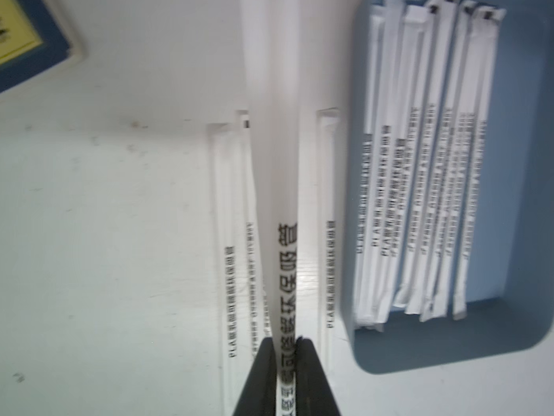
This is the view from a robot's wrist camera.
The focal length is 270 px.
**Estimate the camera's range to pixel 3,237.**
18.6 cm.

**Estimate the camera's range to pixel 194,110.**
18.3 cm.

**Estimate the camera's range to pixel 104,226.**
19.3 cm.

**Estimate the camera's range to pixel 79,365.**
21.2 cm.

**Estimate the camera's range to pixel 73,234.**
19.1 cm.

